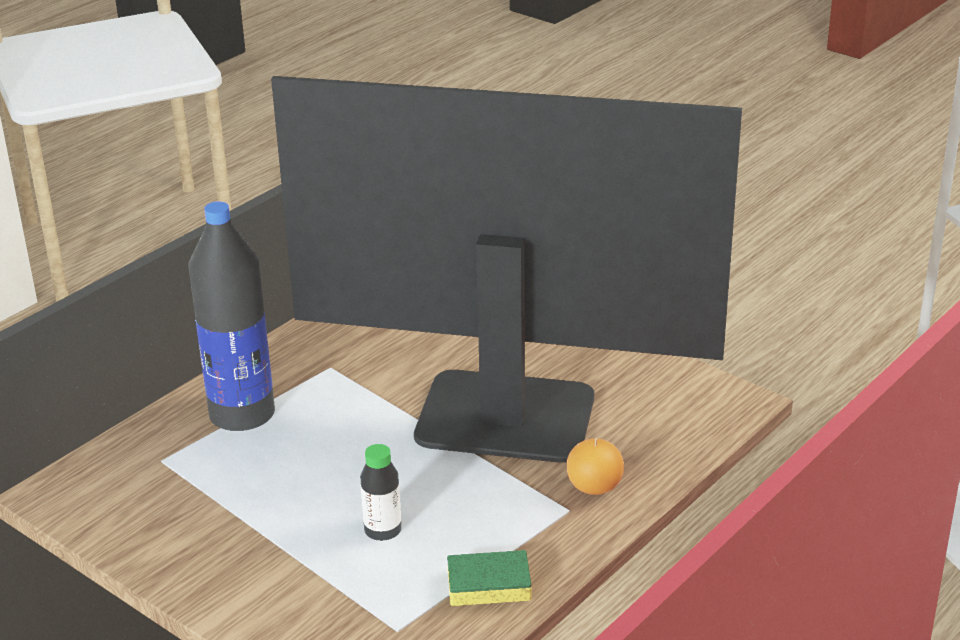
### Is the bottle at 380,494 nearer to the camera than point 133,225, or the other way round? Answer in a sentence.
Looking at point 133,225 and the bottle at 380,494, the camera sits closer to the bottle at 380,494.

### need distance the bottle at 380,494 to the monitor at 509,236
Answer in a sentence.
Going straight from the bottle at 380,494 to the monitor at 509,236 covers 35 centimeters.

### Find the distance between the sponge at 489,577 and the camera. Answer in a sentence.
From where the picture was taken, the sponge at 489,577 is about 185 centimeters away.

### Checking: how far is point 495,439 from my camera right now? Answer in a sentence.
The image puts point 495,439 at a depth of 210 centimeters.

